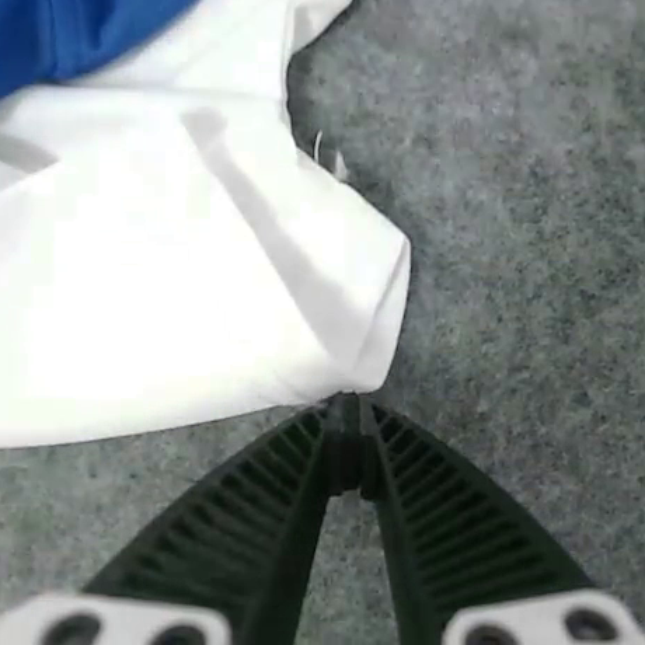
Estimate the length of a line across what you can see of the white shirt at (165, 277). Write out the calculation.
True span: about 8.2 cm
Edges: (131, 51), (187, 424)
Span in pixels = sqrt((187 - 131)^2 + (424 - 51)^2) = 377 px
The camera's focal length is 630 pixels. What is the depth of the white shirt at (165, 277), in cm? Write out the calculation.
Distance = focal length * true span / span in pixels = 630 * 8.2 / 377 = 13.7 cm
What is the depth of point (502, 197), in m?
0.142
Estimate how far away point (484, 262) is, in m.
0.141
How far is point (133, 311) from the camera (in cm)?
12.8
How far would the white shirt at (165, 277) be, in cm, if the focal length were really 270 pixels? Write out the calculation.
Distance = focal length * true span / span in pixels = 270 * 8.2 / 377 = 5.9 cm
